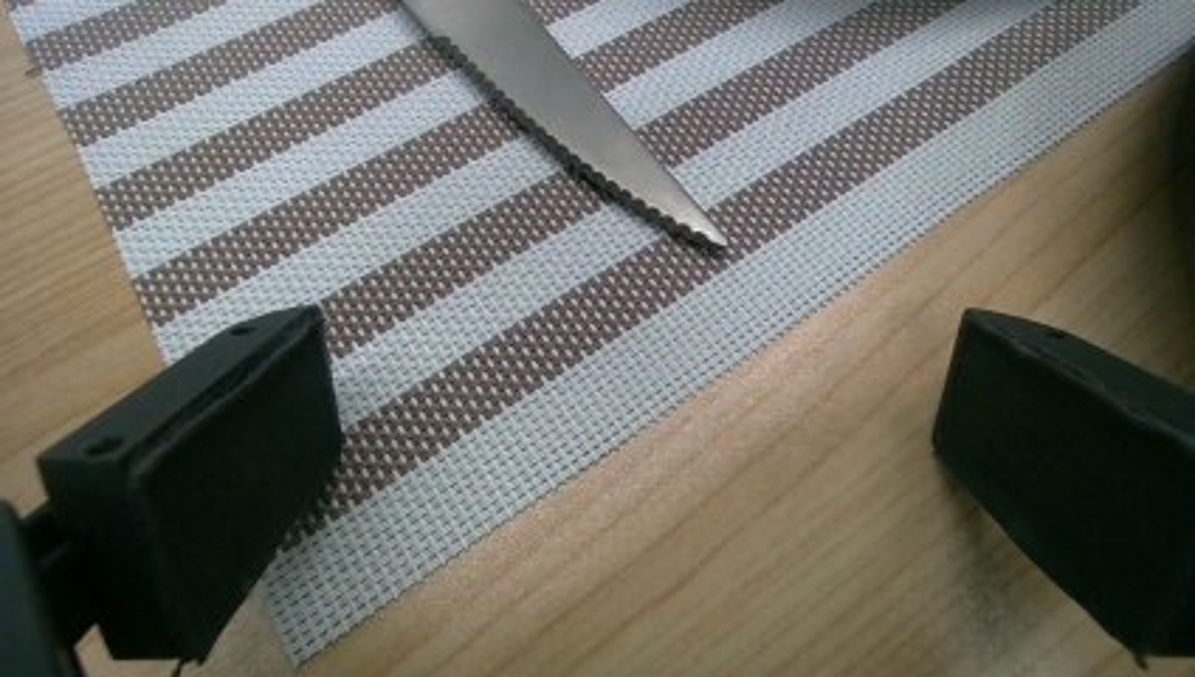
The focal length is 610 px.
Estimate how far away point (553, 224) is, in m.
0.110
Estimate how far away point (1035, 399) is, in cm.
7.0
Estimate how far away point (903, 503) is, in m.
0.091
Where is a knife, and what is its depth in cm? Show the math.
Position in the image: (565, 97)
Opposite edges: (542, 145), (597, 88)
Span in the image = √((597 − 542)² + (145 − 88)²) = 79 px
True span ≈ 1.6 cm
Depth = focal length × true span / span in the image = 610 × 1.6 / 79 = 12.4 cm
